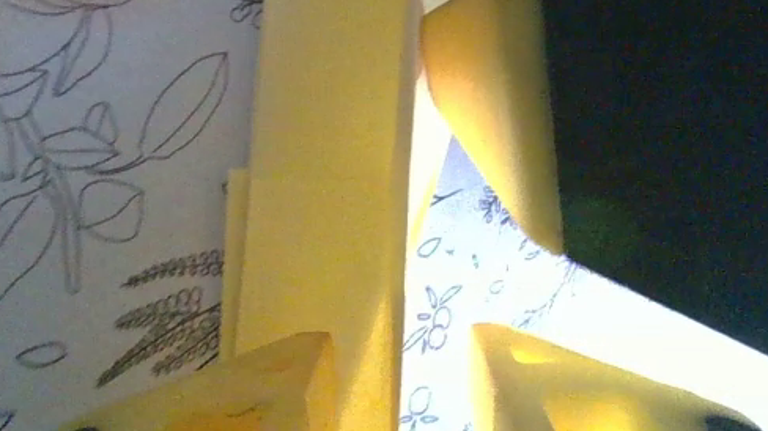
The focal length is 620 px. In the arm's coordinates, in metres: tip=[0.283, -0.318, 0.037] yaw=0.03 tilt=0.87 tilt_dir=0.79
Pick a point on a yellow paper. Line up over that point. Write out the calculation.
Yellow paper: at (339, 52)
Spot straight below the gripper: (345, 340)
Offset right in the picture ≈ -0.002 m
Offset up in the picture ≈ 0.050 m
Picture right, in the arm's axes = (cos(yaw), sin(yaw)) = (cos(0.03), sin(0.03)) = (1.000, 0.030)
Picture up, in the arm's axes = (-sin(yaw), cos(yaw)) = (-0.030, 1.000)
Move = offset right × picture right + offset up × picture up = -0.002 × (1.000, 0.030) + 0.050 × (-0.030, 1.000) = (-0.004, 0.050) m
New position = tip + move = (0.283, -0.318) + (-0.004, 0.050) = (0.279, -0.268) m
Distance to move = √((-0.004)² + 0.050²) = 0.050 m
Already lined up (within 0.02 m)? 0.050 ≥ 0.02, so no
